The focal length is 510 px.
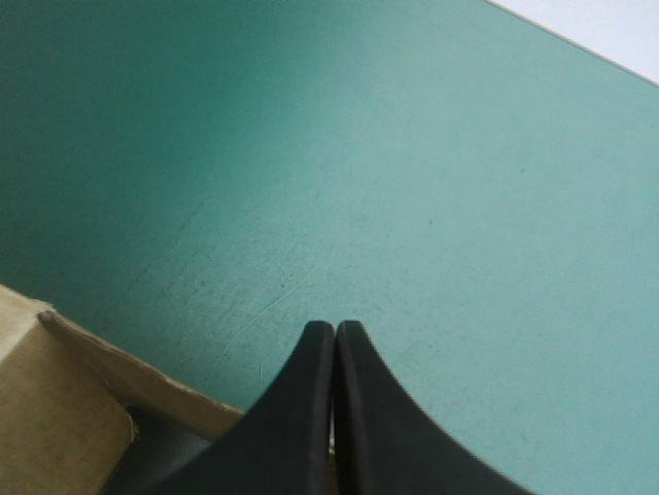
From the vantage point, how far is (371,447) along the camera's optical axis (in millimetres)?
70

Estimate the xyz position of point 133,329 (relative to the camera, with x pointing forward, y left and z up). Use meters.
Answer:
(0.321, 0.122, -0.066)

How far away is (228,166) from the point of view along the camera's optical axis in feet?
1.193

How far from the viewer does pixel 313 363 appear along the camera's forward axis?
0.316ft

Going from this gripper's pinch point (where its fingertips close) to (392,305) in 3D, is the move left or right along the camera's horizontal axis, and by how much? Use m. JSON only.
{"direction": "right", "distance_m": 0.043}

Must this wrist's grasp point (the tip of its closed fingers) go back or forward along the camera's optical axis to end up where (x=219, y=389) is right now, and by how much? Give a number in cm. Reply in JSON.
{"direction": "forward", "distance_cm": 19.4}

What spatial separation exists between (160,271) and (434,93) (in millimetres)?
248

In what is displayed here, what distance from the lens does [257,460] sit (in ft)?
0.217

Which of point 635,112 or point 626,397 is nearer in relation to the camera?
point 626,397

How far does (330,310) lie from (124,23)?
10.50 inches

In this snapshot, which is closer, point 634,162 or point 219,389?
point 219,389

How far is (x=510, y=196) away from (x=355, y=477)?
35.0cm

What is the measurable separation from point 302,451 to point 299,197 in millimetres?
299

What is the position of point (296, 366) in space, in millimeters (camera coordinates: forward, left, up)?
(95, 6, -27)

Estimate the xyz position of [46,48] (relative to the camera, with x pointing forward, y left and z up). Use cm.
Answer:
(37.5, 20.6, 12.7)

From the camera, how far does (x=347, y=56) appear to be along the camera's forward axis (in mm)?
407

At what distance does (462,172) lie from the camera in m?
0.387

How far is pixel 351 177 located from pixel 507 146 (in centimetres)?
12.8

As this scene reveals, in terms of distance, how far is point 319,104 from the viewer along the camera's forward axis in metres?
0.389

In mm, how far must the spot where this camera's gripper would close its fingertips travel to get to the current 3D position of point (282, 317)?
216

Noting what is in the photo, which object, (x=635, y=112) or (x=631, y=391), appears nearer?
(x=631, y=391)

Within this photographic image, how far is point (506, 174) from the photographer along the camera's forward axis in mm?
391

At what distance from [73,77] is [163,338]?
0.200 meters

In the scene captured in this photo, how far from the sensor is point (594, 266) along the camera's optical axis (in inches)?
14.79

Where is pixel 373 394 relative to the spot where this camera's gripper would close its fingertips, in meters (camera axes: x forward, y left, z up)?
(-0.036, -0.006, 0.003)
